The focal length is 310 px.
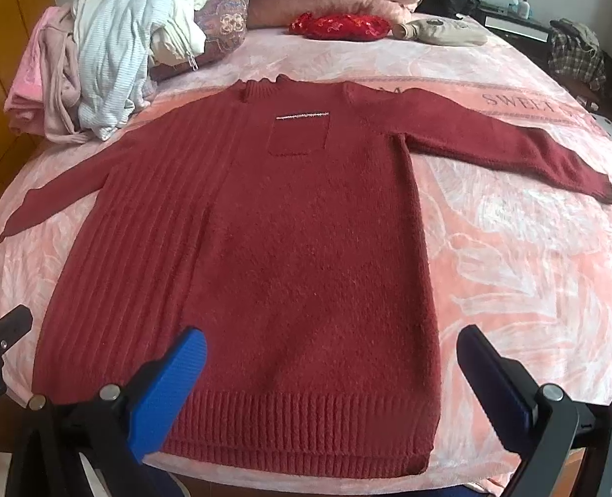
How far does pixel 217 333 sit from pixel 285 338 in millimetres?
67

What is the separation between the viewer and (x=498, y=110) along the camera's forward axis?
440mm

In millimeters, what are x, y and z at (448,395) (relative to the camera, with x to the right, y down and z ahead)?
(116, 123, 212)

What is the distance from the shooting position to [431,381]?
0.209 metres

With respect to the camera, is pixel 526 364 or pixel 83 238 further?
pixel 83 238

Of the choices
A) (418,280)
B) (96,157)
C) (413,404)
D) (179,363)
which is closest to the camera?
(179,363)

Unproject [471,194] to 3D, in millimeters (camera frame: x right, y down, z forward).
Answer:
(200, -66, 328)

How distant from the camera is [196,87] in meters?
0.608

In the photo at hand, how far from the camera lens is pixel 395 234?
302 mm

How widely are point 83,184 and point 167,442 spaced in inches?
18.72

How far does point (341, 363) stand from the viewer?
23.7 centimetres

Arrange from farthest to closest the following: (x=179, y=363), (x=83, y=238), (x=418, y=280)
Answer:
(x=83, y=238) > (x=418, y=280) > (x=179, y=363)

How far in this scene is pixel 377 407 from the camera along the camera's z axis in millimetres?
208

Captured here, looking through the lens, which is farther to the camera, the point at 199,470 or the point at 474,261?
the point at 474,261

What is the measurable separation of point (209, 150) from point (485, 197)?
392 millimetres

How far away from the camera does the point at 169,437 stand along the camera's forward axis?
211 mm

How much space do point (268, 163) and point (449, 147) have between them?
0.815 feet

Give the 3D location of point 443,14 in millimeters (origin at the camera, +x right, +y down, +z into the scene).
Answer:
(521, -933, 849)

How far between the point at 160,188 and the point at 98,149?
1.083 feet

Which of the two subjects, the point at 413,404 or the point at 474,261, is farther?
the point at 474,261

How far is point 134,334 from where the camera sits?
0.908 feet

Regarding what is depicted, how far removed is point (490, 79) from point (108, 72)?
86.8 centimetres

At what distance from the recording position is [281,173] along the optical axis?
38.1 centimetres
